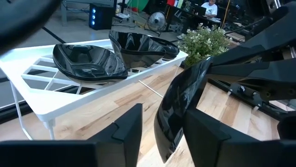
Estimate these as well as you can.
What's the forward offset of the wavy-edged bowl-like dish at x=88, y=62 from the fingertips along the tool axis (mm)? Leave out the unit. 122
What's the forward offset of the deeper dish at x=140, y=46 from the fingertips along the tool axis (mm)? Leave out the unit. 238
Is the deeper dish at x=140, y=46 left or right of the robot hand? left
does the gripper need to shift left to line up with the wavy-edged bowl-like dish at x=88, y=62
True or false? True.
